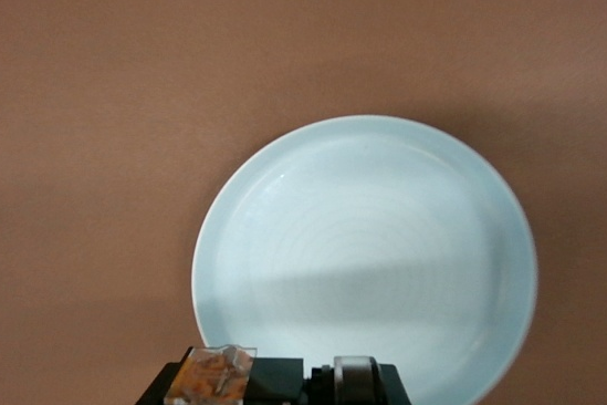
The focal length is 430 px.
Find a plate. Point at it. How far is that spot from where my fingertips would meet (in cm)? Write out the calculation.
Where the fingertips would meet: pixel (279, 395), depth ≈ 16.4 cm
Plate: pixel (367, 237), depth ≈ 23.9 cm
Ahead = object depth - fingertip depth = 23.9 - 16.4 = 7.5 cm
Right of the fingertips ≈ 4.4 cm
Down from the fingertips ≈ -6.0 cm
Straight-line distance = √(ahead² + right² + down²) = √(7.5² + 4.4² + (-6.0)²) = 10.6 cm
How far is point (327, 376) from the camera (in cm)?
13.2
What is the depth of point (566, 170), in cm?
23.4
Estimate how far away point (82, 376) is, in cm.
26.8
